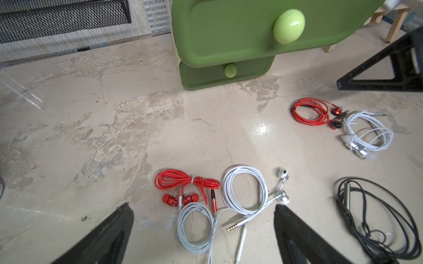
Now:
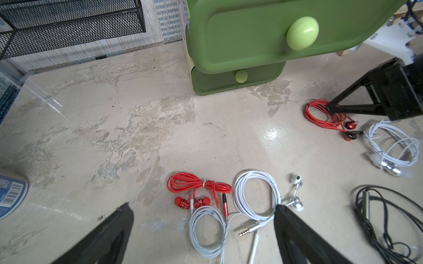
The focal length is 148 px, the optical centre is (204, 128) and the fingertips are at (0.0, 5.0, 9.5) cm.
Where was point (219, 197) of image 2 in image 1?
[207, 193]
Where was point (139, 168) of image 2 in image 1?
[125, 166]
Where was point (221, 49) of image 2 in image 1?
[206, 41]
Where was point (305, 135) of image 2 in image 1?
[292, 130]
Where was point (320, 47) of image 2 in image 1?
[306, 41]
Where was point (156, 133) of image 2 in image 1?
[144, 130]
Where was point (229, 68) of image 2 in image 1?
[217, 61]
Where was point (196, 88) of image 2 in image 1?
[184, 83]
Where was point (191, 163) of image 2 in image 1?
[180, 159]
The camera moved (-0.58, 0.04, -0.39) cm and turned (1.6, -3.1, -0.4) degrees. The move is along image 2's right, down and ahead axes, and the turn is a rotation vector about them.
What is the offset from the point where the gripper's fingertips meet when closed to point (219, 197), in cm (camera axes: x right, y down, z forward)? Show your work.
Same point in image 1: (207, 193)
Lens distortion: small
Corrected for the turn = (207, 193) rotated by (-1.6, 3.1, 0.4) degrees = (215, 198)
Disparity in x = 215 - 219 = -4 px, too small to triangulate
Depth: about 22.1 cm
Right of the camera: about 2.2 cm
Down from the camera: about 9.6 cm
Offset = (right, down, depth) - fingertips = (2.2, 9.6, 22.1) - (0.0, 5.0, 9.5) = (2.2, 4.6, 12.6) cm
Would the fingertips close on that exact spot? no
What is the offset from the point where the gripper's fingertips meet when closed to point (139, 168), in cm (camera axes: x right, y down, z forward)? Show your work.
Same point in image 1: (125, 166)
Lens distortion: small
Corrected for the turn = (125, 166) rotated by (-1.6, 3.1, 0.4) degrees = (134, 169)
Disparity in x = 134 - 139 = -5 px, too small to triangulate
Depth: about 25.0 cm
Right of the camera: about -11.0 cm
Down from the camera: about 6.4 cm
Offset = (right, down, depth) - fingertips = (-11.0, 6.4, 25.0) - (0.0, 5.0, 9.5) = (-11.0, 1.4, 15.5) cm
Would the fingertips close on that exact spot? no
